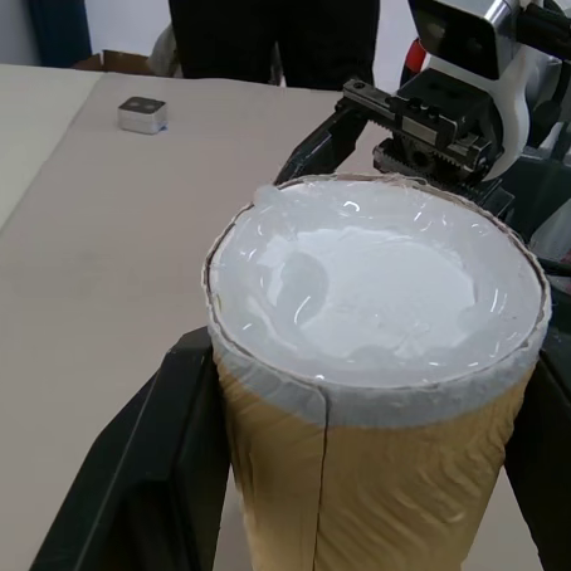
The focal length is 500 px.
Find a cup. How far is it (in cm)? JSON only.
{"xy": [374, 377], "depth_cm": 6.1}
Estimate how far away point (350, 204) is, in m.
0.091
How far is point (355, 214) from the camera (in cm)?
9.0
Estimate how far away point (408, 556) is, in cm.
7.7
